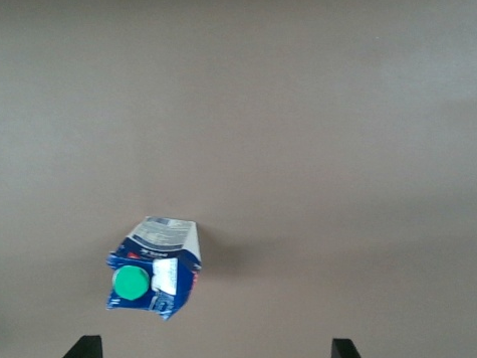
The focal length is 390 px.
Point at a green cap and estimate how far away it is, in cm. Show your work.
Position in the image: (131, 281)
Edges: (113, 282), (149, 282)
Apparent size = 149 − 113 = 36 px
Actual size ≈ 3.4 cm
Distance = focal length × actual size / apparent size = 390 × 3.4 / 36 = 36.8 cm
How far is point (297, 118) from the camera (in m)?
0.548
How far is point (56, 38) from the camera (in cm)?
52.1
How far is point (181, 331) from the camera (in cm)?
58.5
